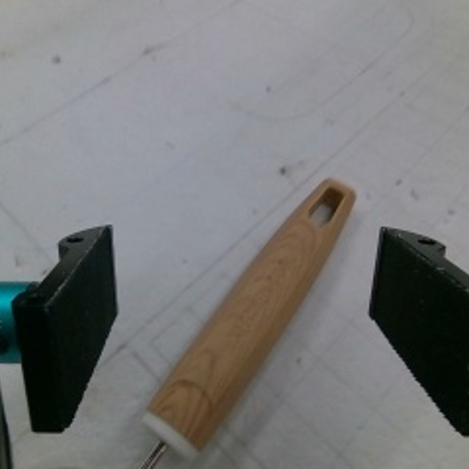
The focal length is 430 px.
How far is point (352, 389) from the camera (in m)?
0.15
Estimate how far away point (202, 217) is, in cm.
18.7
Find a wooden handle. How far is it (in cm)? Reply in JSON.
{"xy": [256, 315], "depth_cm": 14.3}
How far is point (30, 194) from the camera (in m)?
0.20
